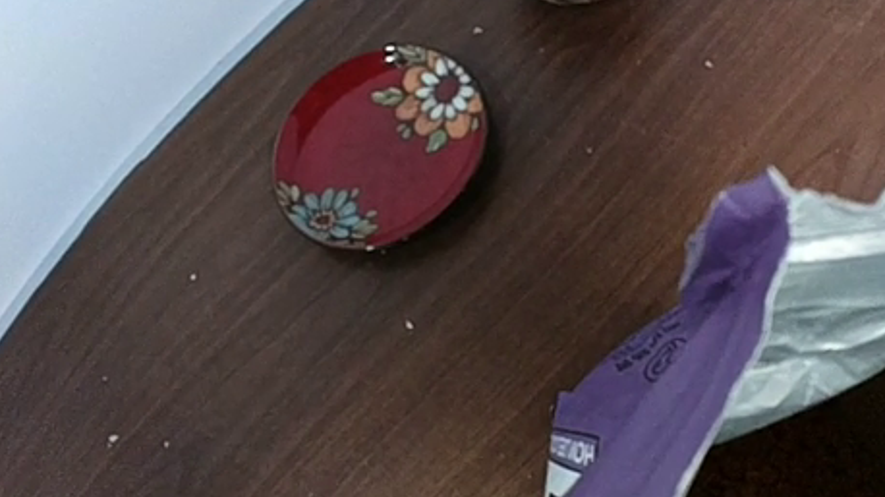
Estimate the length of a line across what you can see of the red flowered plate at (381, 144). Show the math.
Actual size ≈ 15.8 cm
Edge pixels: (298, 228), (460, 65)
Size in pixels = √((460 − 298)² + (228 − 65)²) = 230 px
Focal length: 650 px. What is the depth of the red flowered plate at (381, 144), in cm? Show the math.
Distance from the camera = focal length × actual size / size in pixels = 650 × 15.8 / 230 = 44.7 cm
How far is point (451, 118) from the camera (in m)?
0.44
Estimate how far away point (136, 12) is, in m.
0.43
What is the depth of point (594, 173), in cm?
41.6
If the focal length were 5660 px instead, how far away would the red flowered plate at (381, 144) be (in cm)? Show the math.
Distance from the camera = focal length × actual size / size in pixels = 5660 × 15.8 / 230 = 388.8 cm
